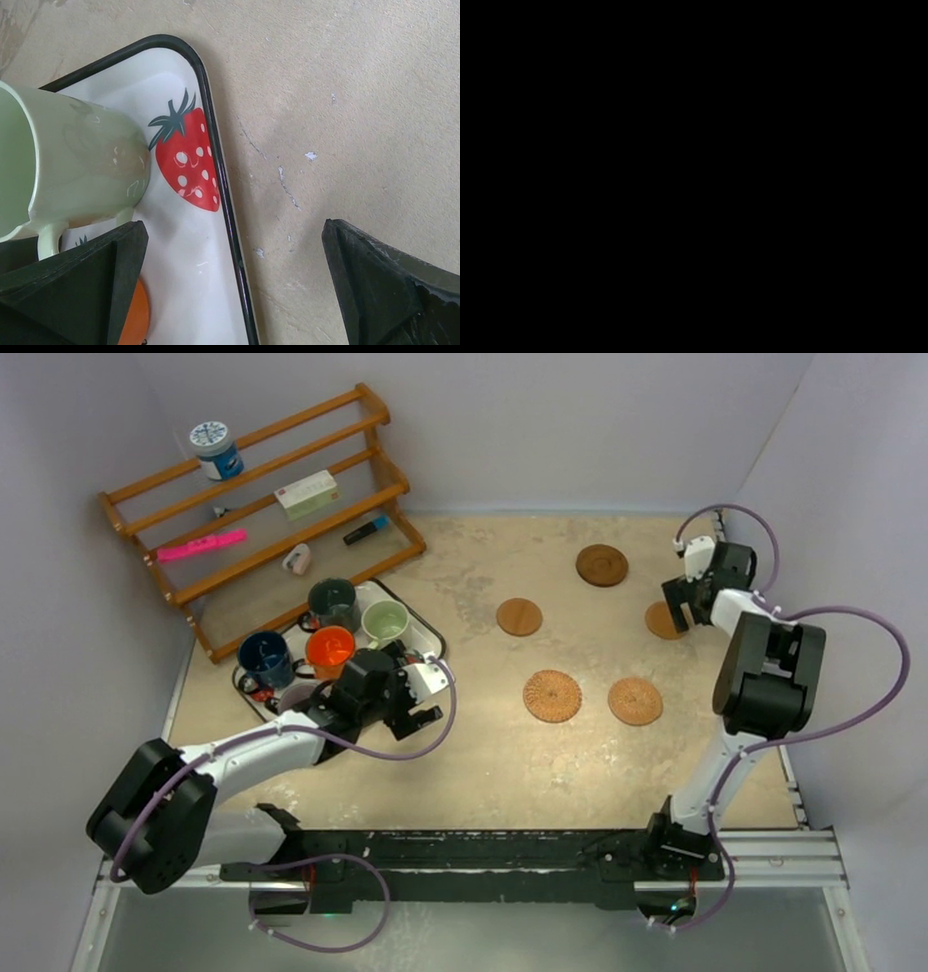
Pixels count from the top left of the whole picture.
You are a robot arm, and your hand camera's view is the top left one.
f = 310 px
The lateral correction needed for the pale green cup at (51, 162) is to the left.
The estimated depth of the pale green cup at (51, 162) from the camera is 15.1 cm.
